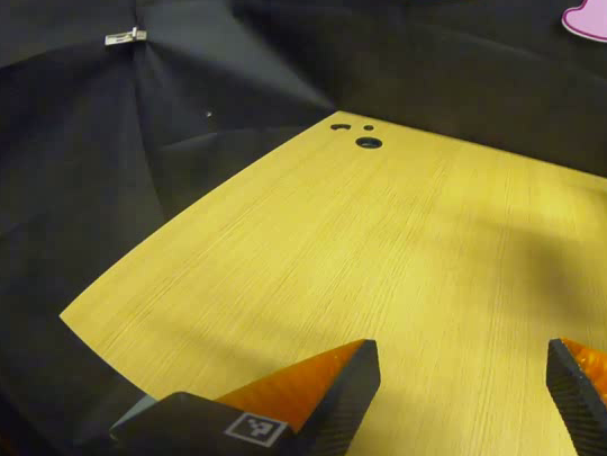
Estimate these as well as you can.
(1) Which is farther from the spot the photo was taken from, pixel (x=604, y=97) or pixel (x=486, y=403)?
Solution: Pixel (x=604, y=97) lies farther out.
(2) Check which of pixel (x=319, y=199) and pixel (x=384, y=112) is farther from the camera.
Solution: Pixel (x=384, y=112), by depth.
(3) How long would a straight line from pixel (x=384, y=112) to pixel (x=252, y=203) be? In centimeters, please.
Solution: Just about 40.0 centimetres.
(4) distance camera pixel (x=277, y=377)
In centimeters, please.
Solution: About 13.3 centimetres from the camera.
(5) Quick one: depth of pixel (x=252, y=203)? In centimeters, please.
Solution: It's roughly 53.3 centimetres from the lens.
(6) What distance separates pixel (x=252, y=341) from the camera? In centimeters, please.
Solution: Pixel (x=252, y=341) sits about 34.0 centimetres away.
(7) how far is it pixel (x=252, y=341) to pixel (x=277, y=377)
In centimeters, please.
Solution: The distance is about 21.9 centimetres.
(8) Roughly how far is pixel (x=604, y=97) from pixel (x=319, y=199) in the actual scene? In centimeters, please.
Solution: 55.8 centimetres or so.
